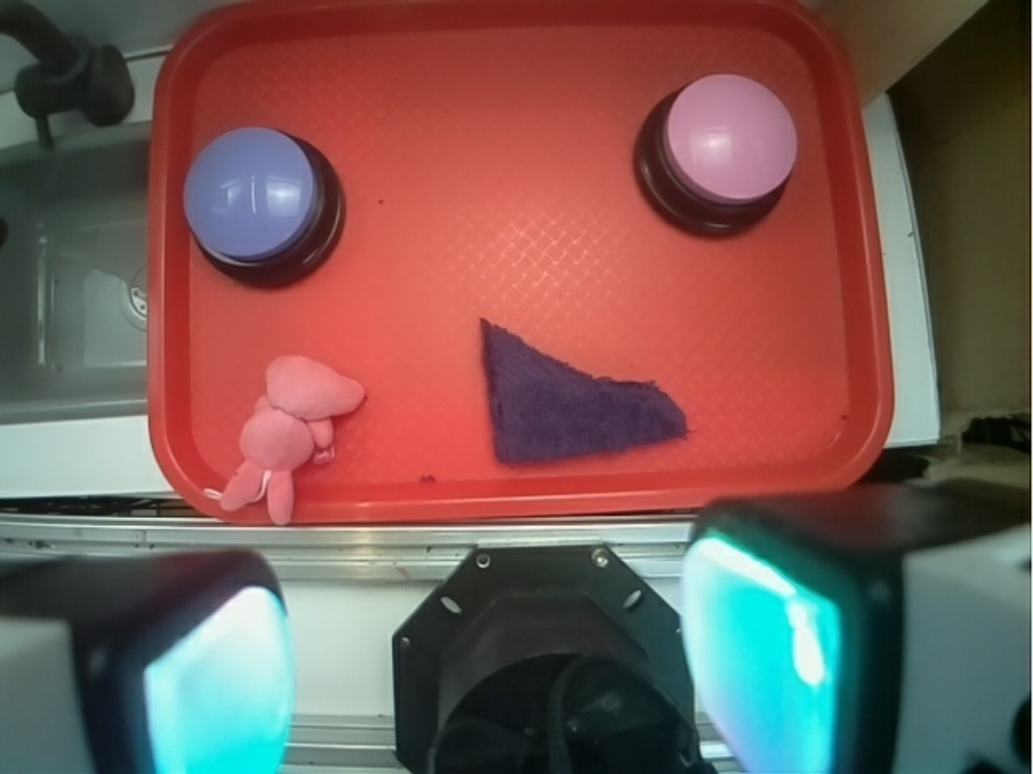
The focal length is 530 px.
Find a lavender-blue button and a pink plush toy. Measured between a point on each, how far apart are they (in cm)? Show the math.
Lavender-blue button: at (252, 197), depth ≈ 26.6 cm
Pink plush toy: at (288, 431), depth ≈ 26.5 cm
Gap in the image plane ≈ 12.1 cm
Depth gap = 26.6 − 26.5 = 0.1 cm
Distance = √(gap in the image plane² + depth gap²) = √(12.1² + 0.1²) = 12.1 cm
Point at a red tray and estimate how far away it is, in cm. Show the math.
Location: (475, 124)
Edge pixels: (151, 263), (879, 256)
Apparent span = √((879 − 151)² + (263 − 256)²) = 728 px
True span ≈ 40.7 cm
Depth = focal length × true span / apparent span = 530 × 40.7 / 728 = 29.6 cm
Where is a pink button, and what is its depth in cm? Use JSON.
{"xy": [730, 133], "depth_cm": 26.2}
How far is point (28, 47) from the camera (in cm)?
25.1
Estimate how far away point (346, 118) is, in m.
0.30
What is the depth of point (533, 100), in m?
0.30
